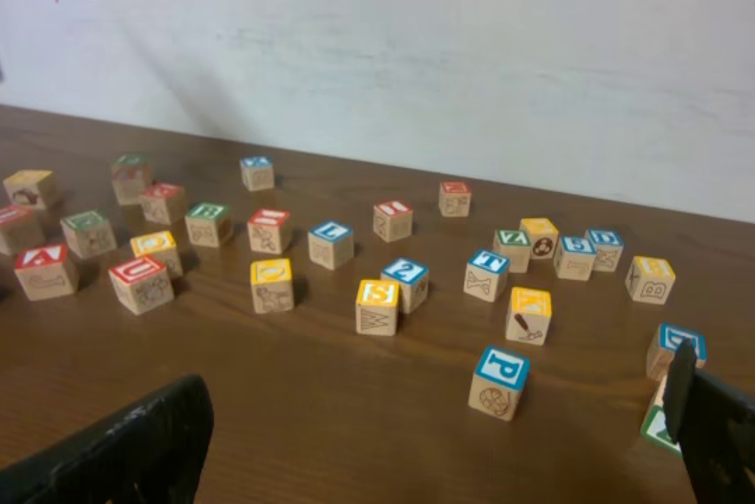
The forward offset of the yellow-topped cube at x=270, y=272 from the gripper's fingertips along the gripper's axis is 242 mm.
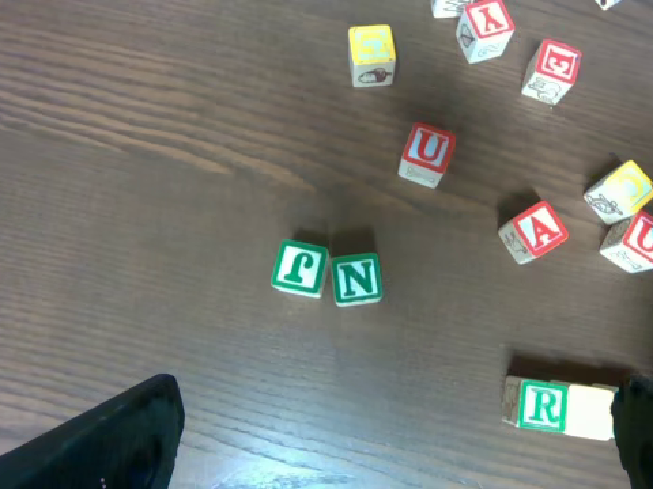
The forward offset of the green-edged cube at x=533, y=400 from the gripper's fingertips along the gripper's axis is 130 mm.
